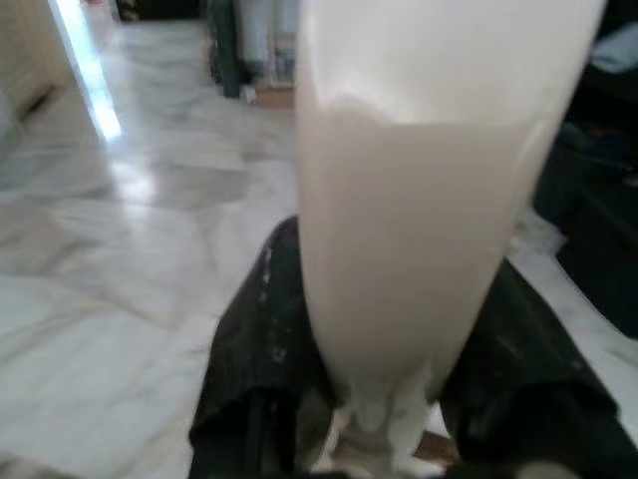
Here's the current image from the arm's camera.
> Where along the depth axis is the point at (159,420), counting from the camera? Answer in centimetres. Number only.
83.8
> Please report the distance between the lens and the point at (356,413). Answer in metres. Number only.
0.070
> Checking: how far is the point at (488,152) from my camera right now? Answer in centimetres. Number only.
5.6
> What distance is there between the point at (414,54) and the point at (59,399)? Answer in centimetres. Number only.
105.7
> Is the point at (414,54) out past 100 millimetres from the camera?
No
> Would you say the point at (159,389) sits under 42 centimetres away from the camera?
No
